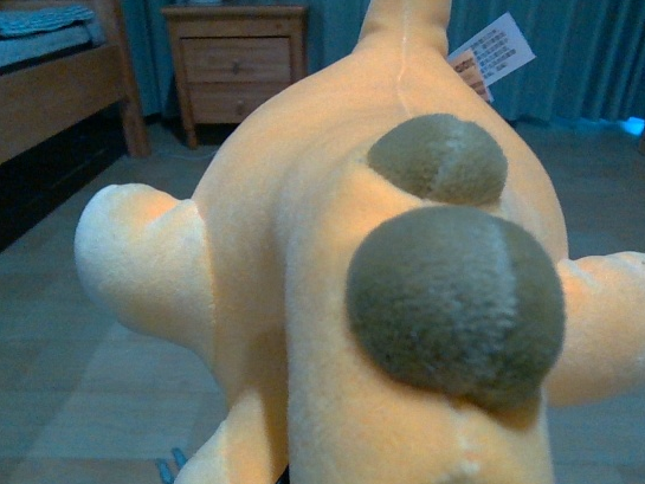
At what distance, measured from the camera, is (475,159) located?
0.214 ft

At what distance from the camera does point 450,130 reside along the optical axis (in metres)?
0.066

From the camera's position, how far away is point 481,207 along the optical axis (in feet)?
0.217

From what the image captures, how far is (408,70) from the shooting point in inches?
6.28

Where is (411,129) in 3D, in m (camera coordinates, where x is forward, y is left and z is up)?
(0.069, -0.013, 0.016)

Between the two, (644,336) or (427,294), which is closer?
(427,294)

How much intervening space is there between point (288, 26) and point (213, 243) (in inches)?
64.49

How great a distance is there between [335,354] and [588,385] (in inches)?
3.80

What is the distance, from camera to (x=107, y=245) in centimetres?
13.7

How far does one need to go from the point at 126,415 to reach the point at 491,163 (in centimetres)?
81.8

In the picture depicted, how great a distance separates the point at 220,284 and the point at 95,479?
2.248ft

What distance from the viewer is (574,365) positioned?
11.9 centimetres

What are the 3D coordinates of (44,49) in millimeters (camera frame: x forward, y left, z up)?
(1339, 770, 535)

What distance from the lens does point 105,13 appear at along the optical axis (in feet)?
5.293

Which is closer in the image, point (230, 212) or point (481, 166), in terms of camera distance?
point (481, 166)

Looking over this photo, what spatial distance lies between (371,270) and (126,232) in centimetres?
10.2

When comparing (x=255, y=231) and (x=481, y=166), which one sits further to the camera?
(x=255, y=231)

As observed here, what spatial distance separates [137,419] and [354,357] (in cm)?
79.3

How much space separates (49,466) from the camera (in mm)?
673

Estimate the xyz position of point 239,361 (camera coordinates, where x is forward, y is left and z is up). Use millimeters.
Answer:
(126, 22, -32)

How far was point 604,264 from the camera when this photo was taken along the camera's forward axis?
134mm
